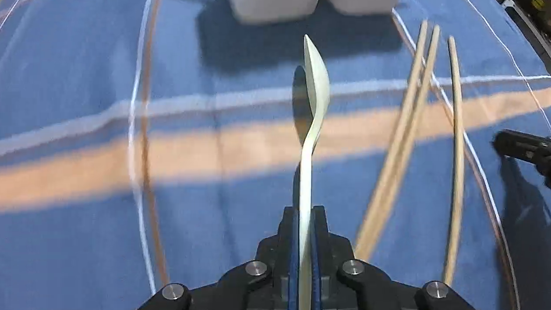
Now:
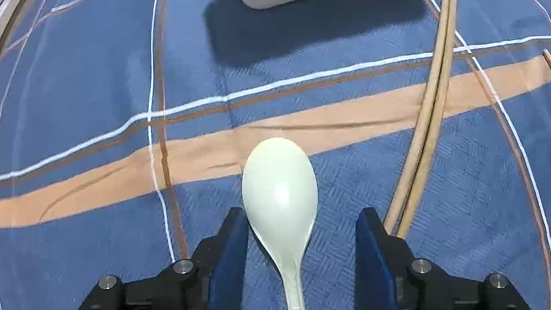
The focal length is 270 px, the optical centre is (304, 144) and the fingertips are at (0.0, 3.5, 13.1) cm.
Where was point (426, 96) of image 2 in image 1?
[400, 121]
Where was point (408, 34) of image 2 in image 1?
[385, 63]
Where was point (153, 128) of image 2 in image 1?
[134, 125]
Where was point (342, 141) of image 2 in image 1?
[320, 155]
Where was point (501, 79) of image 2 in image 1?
[466, 112]
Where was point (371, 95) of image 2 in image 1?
[349, 114]
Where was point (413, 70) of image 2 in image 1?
[388, 96]
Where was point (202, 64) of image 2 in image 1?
[190, 68]
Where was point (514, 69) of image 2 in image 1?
[478, 104]
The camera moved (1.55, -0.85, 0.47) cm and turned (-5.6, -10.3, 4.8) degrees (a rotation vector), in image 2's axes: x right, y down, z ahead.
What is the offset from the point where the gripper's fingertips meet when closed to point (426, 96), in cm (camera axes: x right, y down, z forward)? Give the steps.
In image 1: (400, 121)
Lens distortion: too large to triangulate
Depth by eye ≈ 14.8 cm
Right of the camera ≈ 7.3 cm
Down from the camera ≈ -2.9 cm
From the fingertips = (right, down, depth) − fingertips = (7.3, -2.9, 14.8) − (0.0, 3.5, 13.1) = (7.3, -6.4, 1.7) cm
Is that point where the fingertips would close? no
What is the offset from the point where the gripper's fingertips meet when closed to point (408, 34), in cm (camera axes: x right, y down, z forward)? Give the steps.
In image 1: (385, 63)
Lens distortion: too large to triangulate
Depth by eye ≈ 16.6 cm
Right of the camera ≈ 7.2 cm
Down from the camera ≈ -7.7 cm
From the fingertips = (right, down, depth) − fingertips = (7.2, -7.7, 16.6) − (0.0, 3.5, 13.1) = (7.2, -11.2, 3.5) cm
Is that point where the fingertips would close? no
